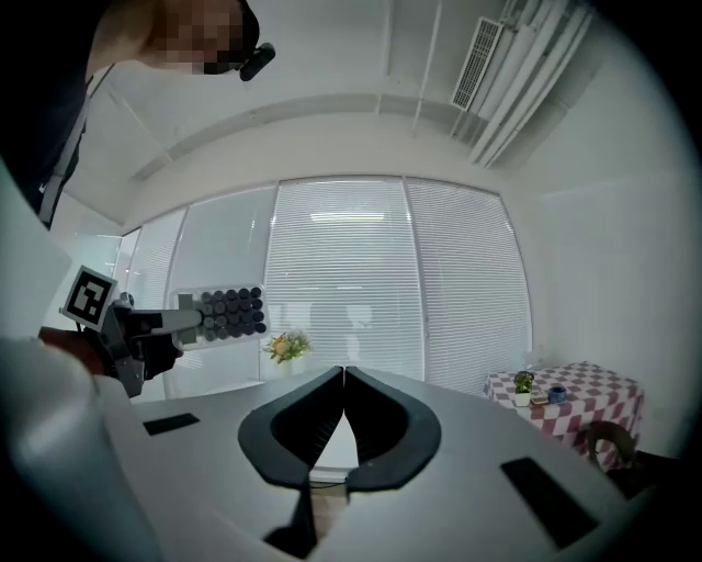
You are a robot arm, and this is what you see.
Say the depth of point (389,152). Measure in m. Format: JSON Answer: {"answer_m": 1.306}
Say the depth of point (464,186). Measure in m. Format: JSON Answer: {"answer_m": 1.263}
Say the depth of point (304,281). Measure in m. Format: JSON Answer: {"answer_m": 1.051}
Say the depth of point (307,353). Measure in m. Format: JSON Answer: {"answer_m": 0.954}
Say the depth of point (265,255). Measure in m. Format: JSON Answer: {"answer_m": 1.078}
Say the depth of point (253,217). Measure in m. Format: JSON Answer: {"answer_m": 1.141}
